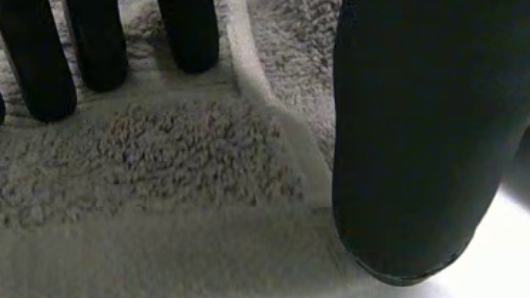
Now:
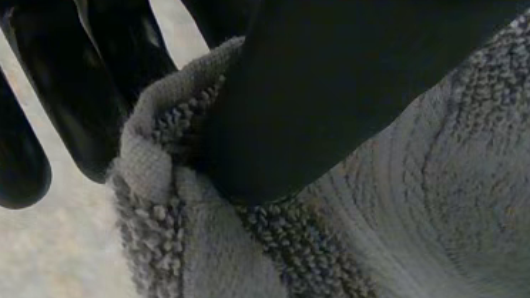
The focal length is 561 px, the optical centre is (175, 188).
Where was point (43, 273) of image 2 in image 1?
out of view
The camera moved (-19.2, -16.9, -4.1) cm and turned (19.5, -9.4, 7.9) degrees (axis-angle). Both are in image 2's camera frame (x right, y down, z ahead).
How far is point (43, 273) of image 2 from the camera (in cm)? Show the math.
Same point in image 1: out of view, so can't triangulate
Estimated depth ~ 67.2 cm
